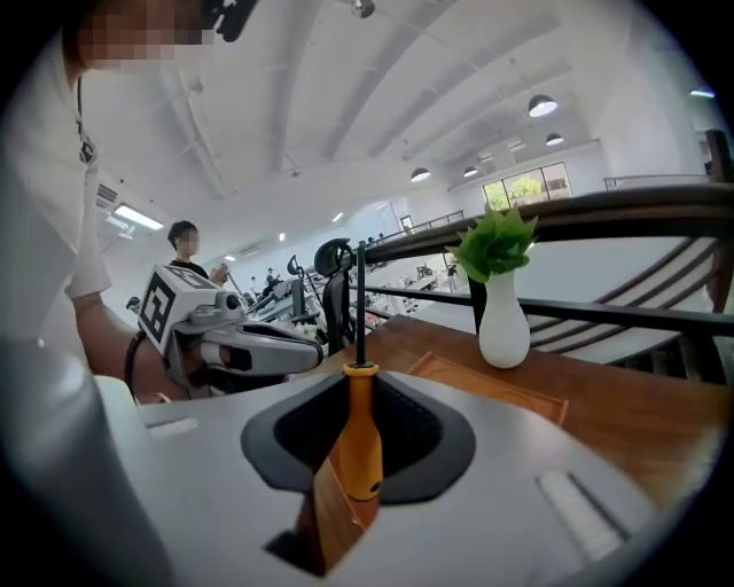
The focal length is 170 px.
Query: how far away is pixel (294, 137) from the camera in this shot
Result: 280.0 cm.
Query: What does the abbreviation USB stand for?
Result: Universal Serial Bus
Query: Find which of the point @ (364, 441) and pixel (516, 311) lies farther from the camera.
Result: Pixel (516, 311).
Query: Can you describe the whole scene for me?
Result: A fisheye view looks past a gripper holding an orange-yellow bottle-shaped object above a brown wooden table, where a white vase with green leaves stands beside a wooden tray. On the left, a person in a white top is next to another handheld device with a black-and-white marker cube. Behind them is a bright, white-walled office with hanging lamps, dark railings, chairs and a few people.
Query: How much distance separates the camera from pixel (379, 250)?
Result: 74.3 cm.
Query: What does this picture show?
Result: It shows a gripper holding an orange-yellow bottle-shaped object over a wooden table with a white vase of green leaves, in a bright open office.
